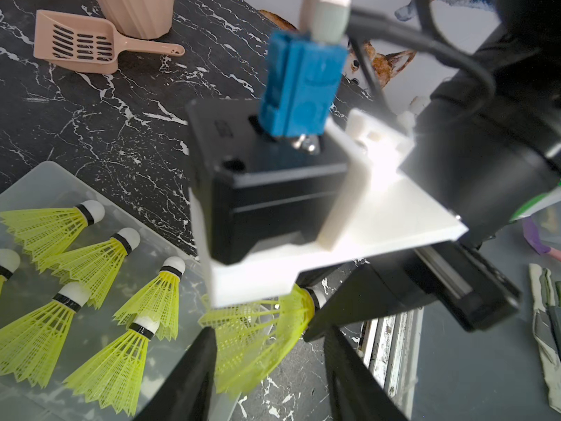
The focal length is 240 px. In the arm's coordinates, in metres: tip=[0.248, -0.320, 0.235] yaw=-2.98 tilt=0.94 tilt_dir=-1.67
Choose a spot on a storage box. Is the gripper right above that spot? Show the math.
Storage box: at (48, 167)
Going straight down, the gripper lands at: (212, 327)
Gap right in the image ≈ -0.183 m
Gap up in the image ≈ 0.140 m
Image right, in the arm's axes = (cos(yaw), sin(yaw)) = (cos(-2.98), sin(-2.98)) = (-0.987, -0.161)
Image up, in the arm's axes = (-sin(yaw), cos(yaw)) = (0.161, -0.987)
Move = gap right × image right + gap up × image up = -0.183 × (-0.987, -0.161) + 0.140 × (0.161, -0.987) = (0.203, -0.109) m
Target = tip + move = (0.248, -0.320) + (0.203, -0.109) = (0.451, -0.429) m
Length of the move = √(0.203² + (-0.109)²) = 0.230 m
Lined up (within 0.02 m)? 0.230 ≥ 0.02, so no
